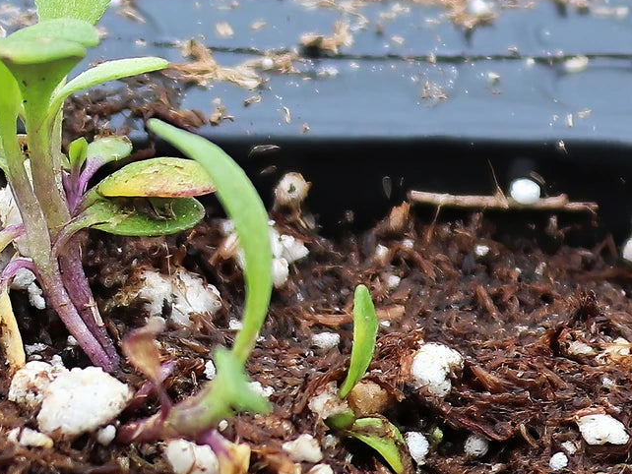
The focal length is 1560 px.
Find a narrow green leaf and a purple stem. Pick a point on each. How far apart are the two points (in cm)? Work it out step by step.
Narrow green leaf: pixel (243, 224), depth ≈ 9.5 cm
Purple stem: pixel (85, 299), depth ≈ 11.5 cm
Offset in the image plane ≈ 1.2 cm
Depth offset = 11.5 - 9.5 = 2.0 cm
Total distance = sqrt(offset in the image plane^2 + depth offset^2) = sqrt(1.2^2 + 2.0^2) = 2.3 cm
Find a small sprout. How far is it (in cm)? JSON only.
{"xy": [68, 187], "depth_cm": 11.8}
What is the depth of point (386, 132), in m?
0.131
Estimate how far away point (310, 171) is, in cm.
13.1
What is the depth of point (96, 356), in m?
0.113
